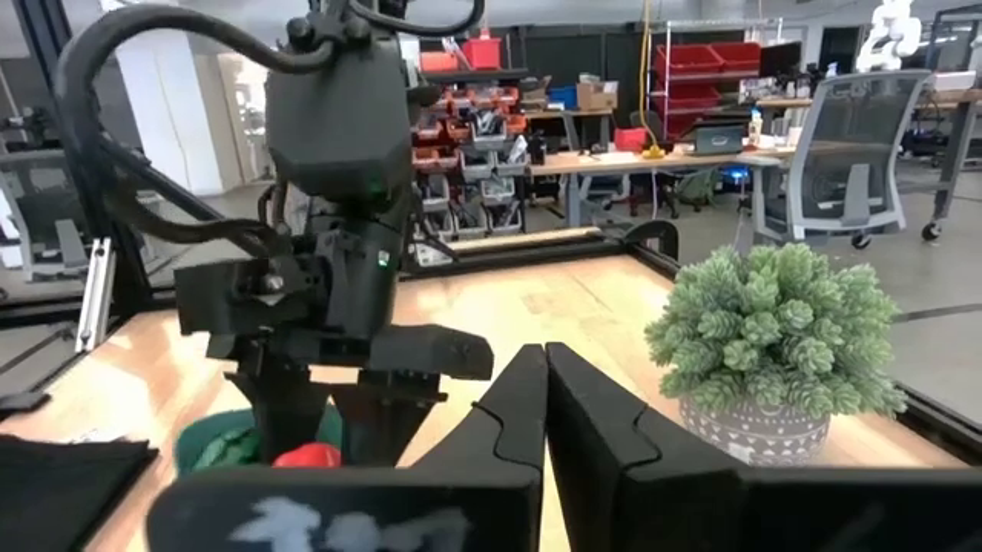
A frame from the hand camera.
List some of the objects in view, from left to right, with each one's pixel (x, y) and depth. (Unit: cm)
- gray office chair: [46, 212], 256.2 cm
- black cloth: [54, 497], 32.0 cm
- red object: [482, 52], 212.4 cm
- cardboard box: [602, 94], 356.0 cm
- red object: [626, 140], 263.6 cm
- metal shelving rack: [668, 26], 399.7 cm
- red storage bin: [682, 97], 378.4 cm
- red storage bin: [694, 59], 371.4 cm
- laptop: [709, 137], 246.3 cm
- red storage bin: [737, 57], 375.9 cm
- green potted plant: [763, 347], 28.0 cm
- gray office chair: [840, 180], 209.6 cm
- white robot figure: [895, 34], 267.1 cm

